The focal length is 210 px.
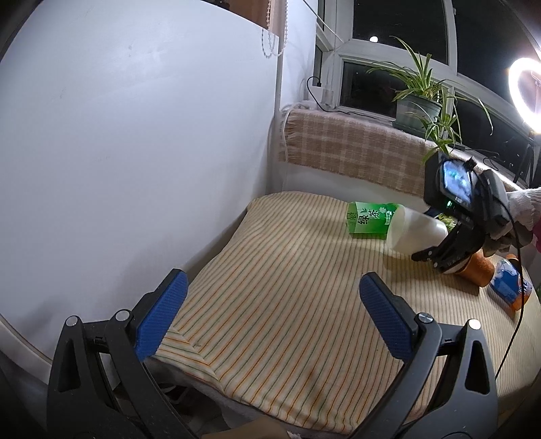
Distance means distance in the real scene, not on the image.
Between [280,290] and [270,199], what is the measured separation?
257 millimetres

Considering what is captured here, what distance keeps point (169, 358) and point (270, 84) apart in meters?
0.521

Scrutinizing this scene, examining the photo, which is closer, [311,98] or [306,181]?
[306,181]

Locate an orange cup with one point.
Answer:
(477, 270)

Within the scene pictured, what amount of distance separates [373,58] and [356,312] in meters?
1.200

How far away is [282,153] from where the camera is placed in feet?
1.675

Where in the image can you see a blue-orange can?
[510, 287]

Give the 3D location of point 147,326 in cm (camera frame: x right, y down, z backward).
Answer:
(-4.9, 4.4, -6.2)

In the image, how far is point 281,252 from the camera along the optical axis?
1.053 ft

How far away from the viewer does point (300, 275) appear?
0.284 meters

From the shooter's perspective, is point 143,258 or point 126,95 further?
point 143,258

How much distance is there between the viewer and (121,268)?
0.666ft

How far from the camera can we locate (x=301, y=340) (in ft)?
0.653

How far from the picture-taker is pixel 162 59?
0.166 meters

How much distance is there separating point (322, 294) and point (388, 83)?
120.8 centimetres

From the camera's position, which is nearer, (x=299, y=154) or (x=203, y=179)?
(x=203, y=179)

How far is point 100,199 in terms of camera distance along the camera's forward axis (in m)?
0.161

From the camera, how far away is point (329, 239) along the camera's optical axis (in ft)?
1.172

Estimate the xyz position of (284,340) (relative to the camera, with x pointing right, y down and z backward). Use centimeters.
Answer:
(1.5, 13.9, -19.8)
